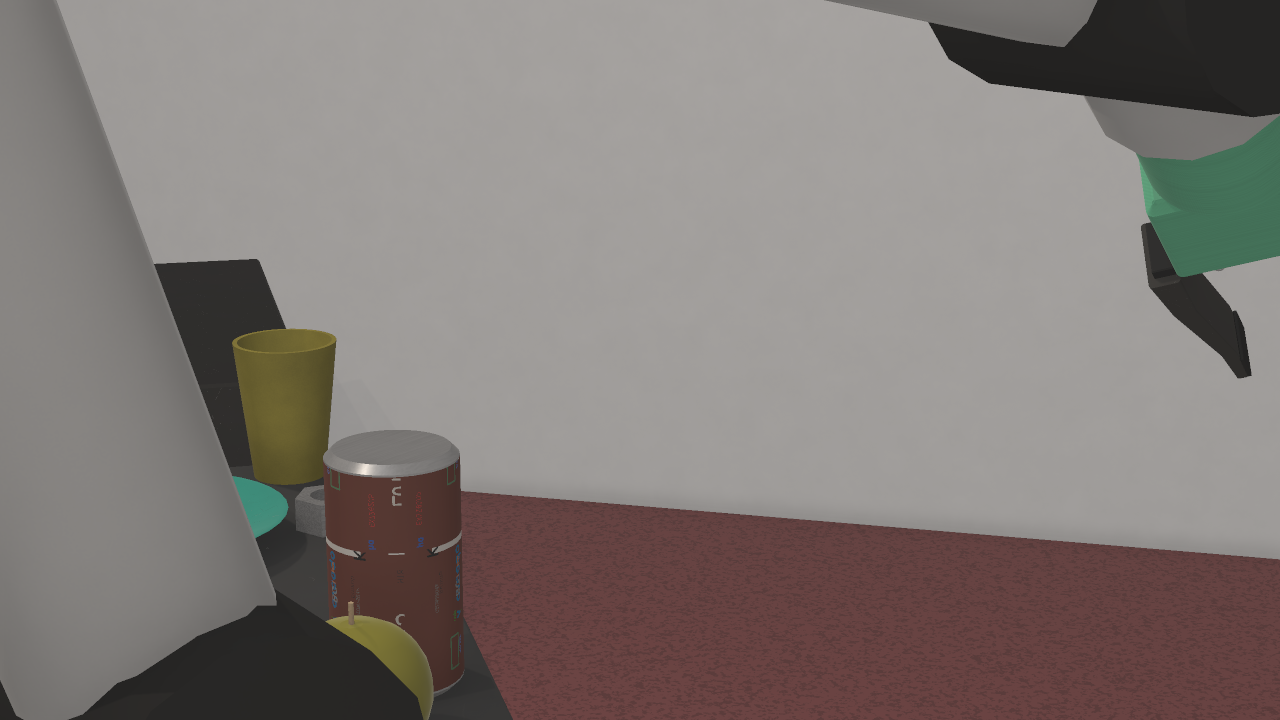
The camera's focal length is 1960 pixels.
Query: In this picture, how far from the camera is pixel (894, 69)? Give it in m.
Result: 3.47
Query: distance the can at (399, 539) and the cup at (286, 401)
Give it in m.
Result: 0.36
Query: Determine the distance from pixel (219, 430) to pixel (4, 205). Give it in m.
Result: 2.01
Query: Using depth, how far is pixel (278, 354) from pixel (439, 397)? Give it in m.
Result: 2.59
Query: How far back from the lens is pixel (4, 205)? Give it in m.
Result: 0.45
